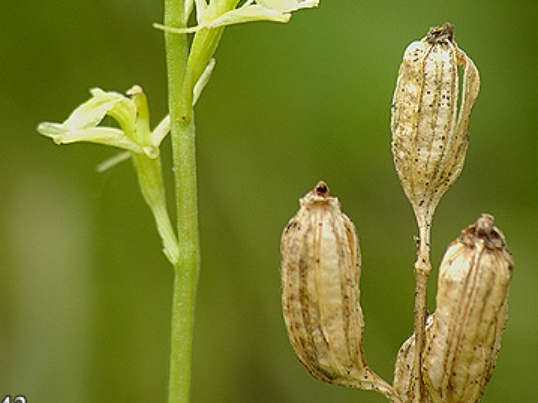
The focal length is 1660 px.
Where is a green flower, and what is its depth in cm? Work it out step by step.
Location: (123, 117)
Endpoints: (39, 132), (197, 101)
Apparent size = sqrt((197 - 39)^2 + (132 - 101)^2) = 161 px
Physical size: about 1.0 cm
Distance = focal length * physical size / apparent size = 1660 * 1.0 / 161 = 10.3 cm
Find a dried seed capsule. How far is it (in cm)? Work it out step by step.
Location: (325, 292)
Endpoints: (309, 192), (340, 384)
Apparent size = sqrt((340 - 309)^2 + (384 - 192)^2) = 194 px
Physical size: about 1.1 cm
Distance = focal length * physical size / apparent size = 1660 * 1.1 / 194 = 9.4 cm
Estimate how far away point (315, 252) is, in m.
0.096
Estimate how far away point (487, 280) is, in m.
0.094
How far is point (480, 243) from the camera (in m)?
0.093
